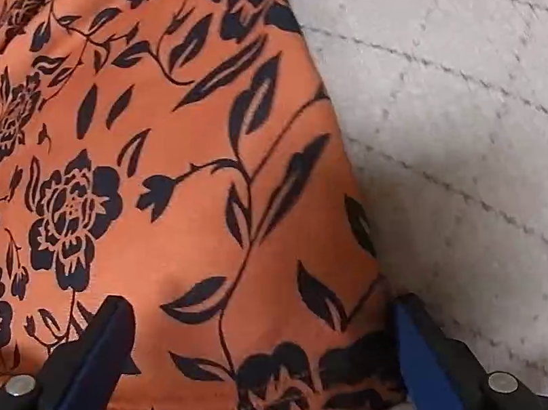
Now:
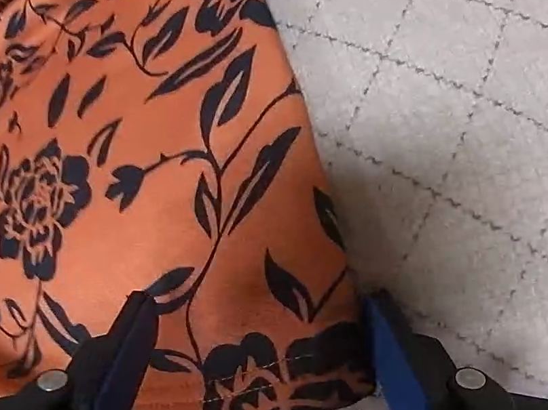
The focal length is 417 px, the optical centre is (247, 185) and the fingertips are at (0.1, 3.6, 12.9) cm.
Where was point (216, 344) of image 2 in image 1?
[249, 354]
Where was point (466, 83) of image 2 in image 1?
[494, 81]
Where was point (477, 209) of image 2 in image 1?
[508, 211]
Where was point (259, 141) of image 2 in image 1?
[289, 149]
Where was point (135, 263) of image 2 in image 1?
[167, 273]
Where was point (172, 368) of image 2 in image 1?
[204, 377]
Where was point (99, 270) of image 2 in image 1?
[131, 281]
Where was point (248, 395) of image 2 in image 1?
[281, 405]
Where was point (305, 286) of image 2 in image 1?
[337, 295]
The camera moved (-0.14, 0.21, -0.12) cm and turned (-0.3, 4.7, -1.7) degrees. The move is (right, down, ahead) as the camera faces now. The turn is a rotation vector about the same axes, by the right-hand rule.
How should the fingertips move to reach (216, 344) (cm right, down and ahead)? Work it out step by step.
In image 1: (249, 354)
Lens distortion: small
Corrected for the turn = (249, 354) rotated by (0.3, -4.7, 1.7) degrees = (210, 352)
Parallax in y = 352 - 344 = 8 px, too small to triangulate
Estimated depth ~ 12.3 cm
Right of the camera ~ -1.0 cm
Down from the camera ~ 5.0 cm
From the fingertips = (right, down, depth) - fingertips = (-1.0, 5.0, 12.3) - (0.1, 3.6, 12.9) = (-1.1, 1.4, -0.6) cm
If I closed now, would that point be between the fingertips? maybe
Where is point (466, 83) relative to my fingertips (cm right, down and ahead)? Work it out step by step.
In image 1: (494, 81)
Lens distortion: too large to triangulate
Estimated depth ~ 12.0 cm
Right of the camera ~ 7.1 cm
Down from the camera ~ -3.4 cm
From the fingertips = (right, down, depth) - fingertips = (7.1, -3.4, 12.0) - (0.1, 3.6, 12.9) = (7.0, -7.0, -0.9) cm
If I closed now, would that point be between the fingertips? no
